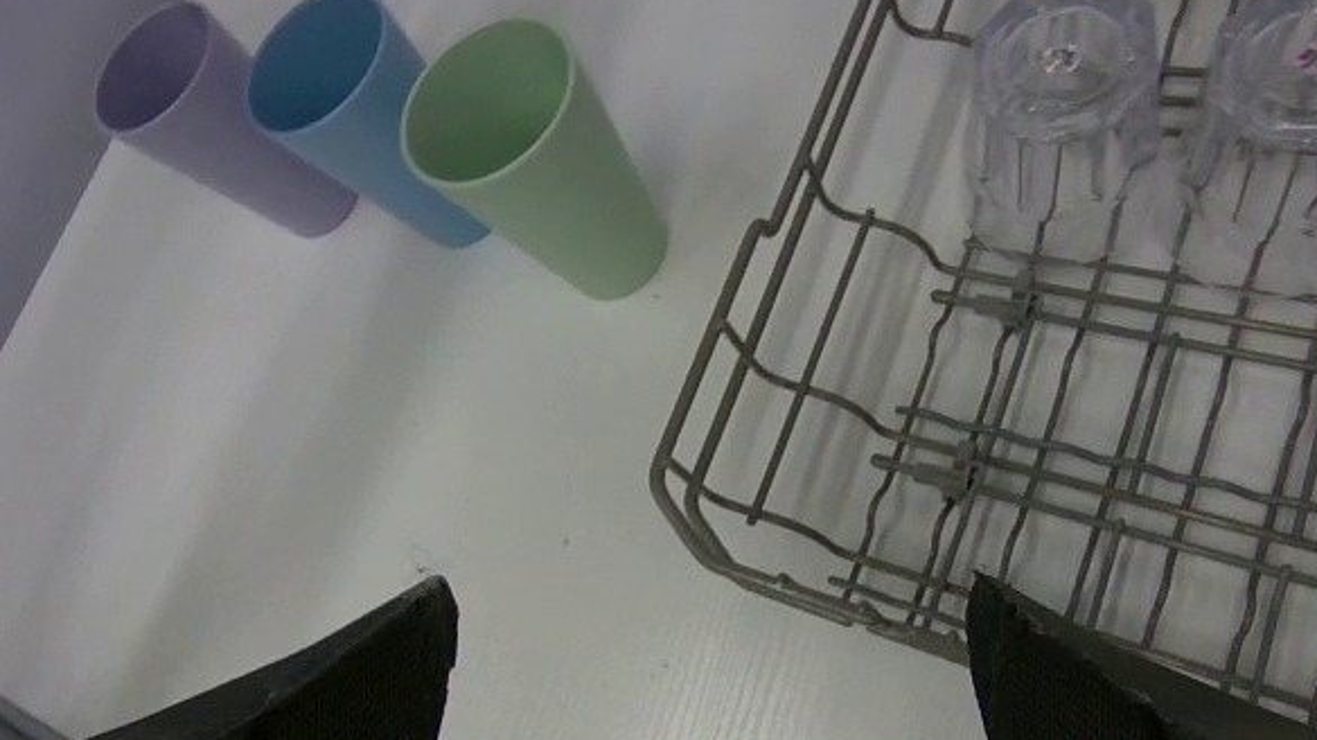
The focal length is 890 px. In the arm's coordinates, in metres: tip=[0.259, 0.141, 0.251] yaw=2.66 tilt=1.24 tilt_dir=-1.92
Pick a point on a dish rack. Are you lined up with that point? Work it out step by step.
Dish rack: at (1200, 468)
Spot straight below the gripper: (915, 712)
Offset right in the picture ≈ 0.120 m
Offset up in the picture ≈ 0.088 m
Picture right, in the arm's axes = (cos(yaw), sin(yaw)) = (cos(2.66), sin(2.66)) = (-0.886, 0.463)
Picture up, in the arm's axes = (-sin(yaw), cos(yaw)) = (-0.463, -0.886)
Move = offset right · picture right + offset up · picture up = 0.120 · (-0.886, 0.463) + 0.088 · (-0.463, -0.886) = (-0.147, -0.022) m
Target = tip + move = (0.259, 0.141) + (-0.147, -0.022) = (0.112, 0.119) m
Distance to move = √((-0.147)² + (-0.022)²) = 0.149 m
Lined up (within 0.02 m)? 0.149 ≥ 0.02, so no
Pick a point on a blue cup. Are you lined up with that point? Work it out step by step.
Blue cup: at (332, 73)
Spot straight below the gripper: (915, 712)
Offset right in the picture ≈ -0.266 m
Offset up in the picture ≈ 0.332 m
Picture right, in the arm's axes = (cos(yaw), sin(yaw)) = (cos(2.66), sin(2.66)) = (-0.886, 0.463)
Picture up, in the arm's axes = (-sin(yaw), cos(yaw)) = (-0.463, -0.886)
Move = offset right · picture right + offset up · picture up = -0.266 · (-0.886, 0.463) + 0.332 · (-0.463, -0.886) = (0.082, -0.417) m
Target = tip + move = (0.259, 0.141) + (0.082, -0.417) = (0.341, -0.276) m
Distance to move = √(0.082² + (-0.417)²) = 0.425 m
Lined up (within 0.02 m)? 0.425 ≥ 0.02, so no
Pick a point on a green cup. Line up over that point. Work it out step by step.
Green cup: at (508, 129)
Spot straight below the gripper: (915, 712)
Offset right in the picture ≈ -0.161 m
Offset up in the picture ≈ 0.274 m
Picture right, in the arm's axes = (cos(yaw), sin(yaw)) = (cos(2.66), sin(2.66)) = (-0.886, 0.463)
Picture up, in the arm's axes = (-sin(yaw), cos(yaw)) = (-0.463, -0.886)
Move = offset right · picture right + offset up · picture up = -0.161 · (-0.886, 0.463) + 0.274 · (-0.463, -0.886) = (0.016, -0.317) m
Target = tip + move = (0.259, 0.141) + (0.016, -0.317) = (0.275, -0.176) m
Distance to move = √(0.016² + (-0.317)²) = 0.317 m
Lined up already (within 0.02 m)? 0.317 ≥ 0.02, so no
